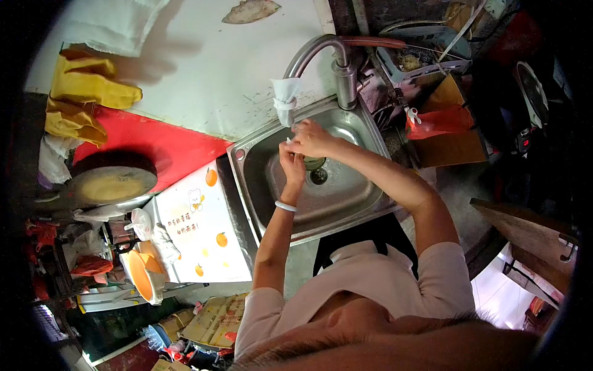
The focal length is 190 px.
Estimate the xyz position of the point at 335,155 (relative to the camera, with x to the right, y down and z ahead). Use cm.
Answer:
(7.8, -5.7, 35.6)

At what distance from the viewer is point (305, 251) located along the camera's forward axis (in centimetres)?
135.4

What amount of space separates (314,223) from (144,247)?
3.510ft

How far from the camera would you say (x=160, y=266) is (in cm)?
78.8

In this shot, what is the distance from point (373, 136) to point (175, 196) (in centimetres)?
85.0

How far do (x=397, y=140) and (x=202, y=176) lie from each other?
47.73 inches

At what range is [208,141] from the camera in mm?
561

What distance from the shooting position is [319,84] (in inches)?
17.74

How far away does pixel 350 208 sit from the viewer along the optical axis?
68.7cm

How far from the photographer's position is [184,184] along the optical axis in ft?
2.41

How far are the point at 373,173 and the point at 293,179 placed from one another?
200mm

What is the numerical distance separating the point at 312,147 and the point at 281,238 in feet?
0.71

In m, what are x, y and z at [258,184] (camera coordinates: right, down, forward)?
(-0.147, -0.005, 0.762)

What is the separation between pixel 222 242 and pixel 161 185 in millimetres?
410

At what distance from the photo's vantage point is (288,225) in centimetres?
44.2

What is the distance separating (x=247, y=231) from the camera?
67.5cm

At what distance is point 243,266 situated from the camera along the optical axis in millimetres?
657

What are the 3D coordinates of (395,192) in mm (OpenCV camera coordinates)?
(174, 12, 299)
